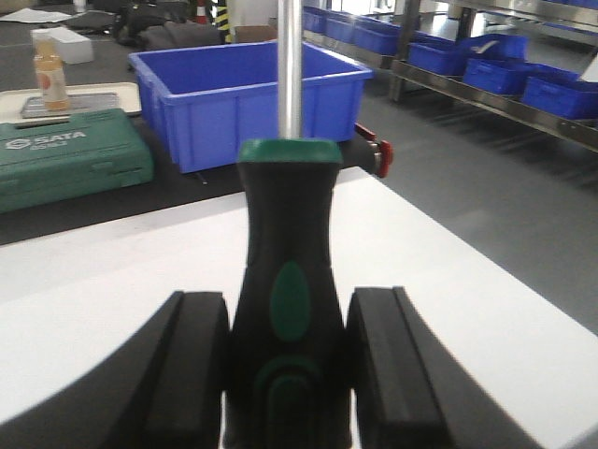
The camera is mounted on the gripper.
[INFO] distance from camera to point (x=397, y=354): 3 in.
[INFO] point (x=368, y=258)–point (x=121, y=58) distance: 54 in.
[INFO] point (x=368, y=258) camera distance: 32 in.
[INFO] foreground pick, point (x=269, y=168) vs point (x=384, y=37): Point (x=269, y=168).
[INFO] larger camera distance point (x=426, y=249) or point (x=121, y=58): Point (x=121, y=58).
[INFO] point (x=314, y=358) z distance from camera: 4 in.
